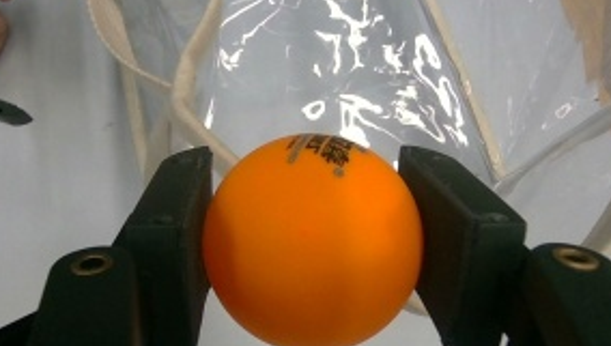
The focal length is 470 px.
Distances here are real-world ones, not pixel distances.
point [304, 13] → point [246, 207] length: 12.4 inches
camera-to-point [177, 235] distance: 2.9 inches
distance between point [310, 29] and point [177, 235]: 12.6 inches
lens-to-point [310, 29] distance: 14.5 inches
